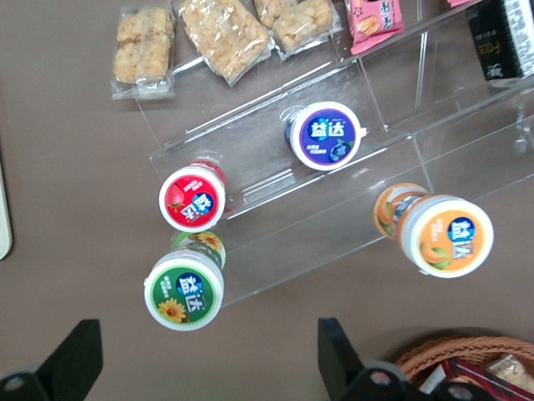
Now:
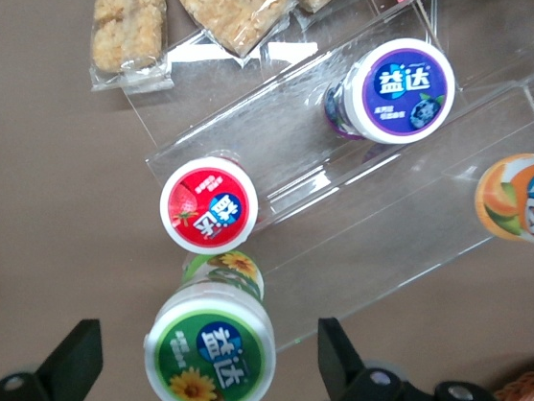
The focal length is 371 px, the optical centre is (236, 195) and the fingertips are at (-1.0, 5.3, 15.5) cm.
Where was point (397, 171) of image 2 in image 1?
[323, 186]
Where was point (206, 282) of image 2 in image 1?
[185, 249]
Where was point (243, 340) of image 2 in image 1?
[204, 284]
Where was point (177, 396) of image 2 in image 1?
[162, 315]
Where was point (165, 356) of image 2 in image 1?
[156, 290]
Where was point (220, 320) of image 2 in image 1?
[191, 272]
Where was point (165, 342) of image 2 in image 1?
[157, 282]
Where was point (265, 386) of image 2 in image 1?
[214, 312]
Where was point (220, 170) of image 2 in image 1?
[201, 177]
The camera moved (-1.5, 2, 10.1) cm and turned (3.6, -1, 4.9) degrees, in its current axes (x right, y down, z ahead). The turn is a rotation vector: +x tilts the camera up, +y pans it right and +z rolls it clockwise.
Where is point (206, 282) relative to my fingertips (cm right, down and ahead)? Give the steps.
In image 1: (185, 249)
Lens distortion: small
Corrected for the turn = (185, 249) rotated by (-3.6, 1, -4.9) degrees = (197, 277)
Disparity in x = 197 − 206 = -9 px, too small to triangulate
Depth ≈ 16.2 cm
Right of the camera = (x − centre x) × depth / focal length = (206 − 236) × 16.2 / 371 = -1.3 cm
Down from the camera = (y − centre y) × depth / focal length = (282 − 195) × 16.2 / 371 = 3.8 cm
Offset = (right, down, depth) − fingertips = (-1.3, 3.8, 16.2) − (-1.0, 5.3, 15.5) = (-0.3, -1.5, 0.7) cm
Is that point where the fingertips would close? maybe
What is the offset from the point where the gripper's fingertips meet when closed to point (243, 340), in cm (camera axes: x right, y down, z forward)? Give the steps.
In image 1: (204, 284)
Lens distortion: small
Corrected for the turn = (204, 284) rotated by (-3.6, 1, -4.9) degrees = (219, 311)
Disparity in y = 311 − 340 = -29 px
Pixels from centre = 311 − 195 = 116 px
Depth = (focal length × move down − pixels from centre × move ahead) / disparity = (371 × 2 − 116 × 10.1) / (-29) = (742 − 1171.6) / (-29) = -429.6 / (-29) = 14.8 cm
Right of the camera = (x − centre x) × depth / focal length = (243 − 236) × 14.8 / 371 = 0.3 cm
Down from the camera = (y − centre y) × depth / focal length = (340 − 195) × 14.8 / 371 = 5.8 cm
Offset = (right, down, depth) − fingertips = (0.3, 5.8, 14.8) − (-1.0, 5.3, 15.5) = (1.3, 0.5, -0.7) cm
Is that point where the fingertips would close? yes
